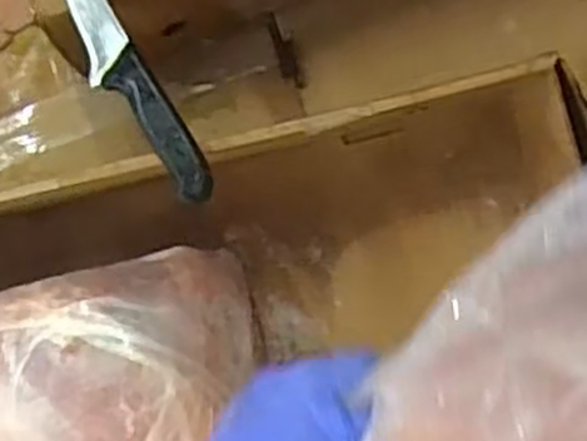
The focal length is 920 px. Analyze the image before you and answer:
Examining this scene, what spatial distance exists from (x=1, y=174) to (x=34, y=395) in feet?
0.92

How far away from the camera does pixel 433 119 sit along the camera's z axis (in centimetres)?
85.2

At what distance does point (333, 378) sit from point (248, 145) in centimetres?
30.5

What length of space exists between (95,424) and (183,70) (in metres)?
0.38

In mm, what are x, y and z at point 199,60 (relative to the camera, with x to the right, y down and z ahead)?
(-95, -160, 932)

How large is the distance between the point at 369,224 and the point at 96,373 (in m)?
0.29

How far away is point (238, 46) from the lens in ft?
3.02

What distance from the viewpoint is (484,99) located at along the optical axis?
2.745 feet

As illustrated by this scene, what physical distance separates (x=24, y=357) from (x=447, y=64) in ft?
1.55

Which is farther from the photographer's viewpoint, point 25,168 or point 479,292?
point 25,168

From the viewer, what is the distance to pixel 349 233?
855 mm

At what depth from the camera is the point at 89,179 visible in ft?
2.37

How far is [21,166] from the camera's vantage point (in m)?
0.92

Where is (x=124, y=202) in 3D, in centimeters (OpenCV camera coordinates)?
(-16.2, -1.7, 87.5)

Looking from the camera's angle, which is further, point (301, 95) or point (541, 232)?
point (301, 95)

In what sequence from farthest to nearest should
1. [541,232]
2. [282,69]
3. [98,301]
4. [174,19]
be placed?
[282,69]
[174,19]
[98,301]
[541,232]

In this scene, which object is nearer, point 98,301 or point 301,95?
point 98,301

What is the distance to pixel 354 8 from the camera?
2.872 ft

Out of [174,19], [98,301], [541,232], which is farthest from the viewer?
[174,19]

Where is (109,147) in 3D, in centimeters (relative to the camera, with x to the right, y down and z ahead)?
(-17.8, -7.1, 88.5)

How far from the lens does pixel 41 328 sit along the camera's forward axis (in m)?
0.74

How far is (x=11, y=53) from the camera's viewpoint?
925 mm

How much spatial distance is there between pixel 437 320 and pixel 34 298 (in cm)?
48.8
